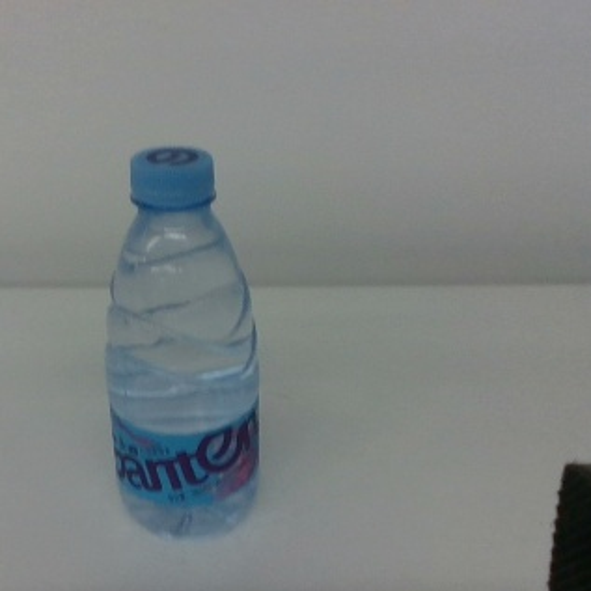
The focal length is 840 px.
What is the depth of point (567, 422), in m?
0.446
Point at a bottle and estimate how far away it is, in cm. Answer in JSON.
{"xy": [179, 357], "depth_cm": 31.5}
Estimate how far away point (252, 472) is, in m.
0.363
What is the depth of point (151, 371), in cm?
31.9
